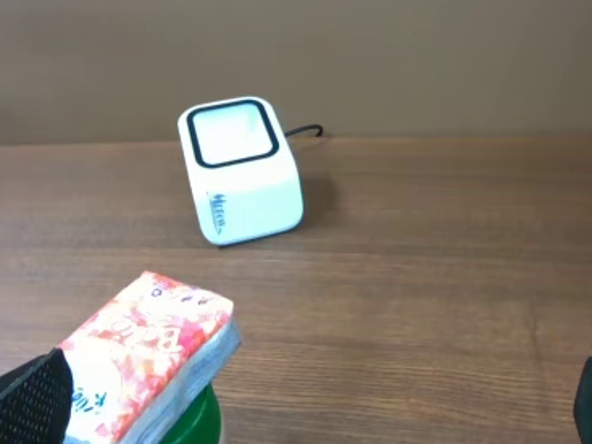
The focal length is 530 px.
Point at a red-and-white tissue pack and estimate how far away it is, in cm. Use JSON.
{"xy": [142, 357], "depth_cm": 18.6}
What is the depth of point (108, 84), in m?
0.64
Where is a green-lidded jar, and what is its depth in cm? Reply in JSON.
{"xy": [183, 441], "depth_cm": 18.8}
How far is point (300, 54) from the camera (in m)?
0.59
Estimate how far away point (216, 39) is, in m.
0.59
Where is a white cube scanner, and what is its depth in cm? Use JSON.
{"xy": [242, 170], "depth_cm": 43.0}
